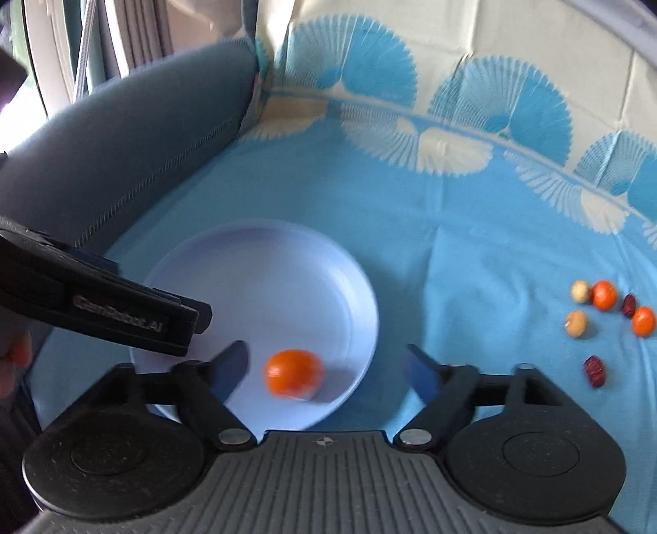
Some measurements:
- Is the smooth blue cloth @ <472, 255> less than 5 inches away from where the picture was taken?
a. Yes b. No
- b
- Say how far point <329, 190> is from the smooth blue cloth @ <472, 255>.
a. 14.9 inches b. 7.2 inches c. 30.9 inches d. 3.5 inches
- b
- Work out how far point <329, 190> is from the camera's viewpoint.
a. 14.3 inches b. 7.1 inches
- a
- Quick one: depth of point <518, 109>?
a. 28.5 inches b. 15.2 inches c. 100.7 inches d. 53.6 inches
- b
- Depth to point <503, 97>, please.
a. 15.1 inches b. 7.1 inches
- a
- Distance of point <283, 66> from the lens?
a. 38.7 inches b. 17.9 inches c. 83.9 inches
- b
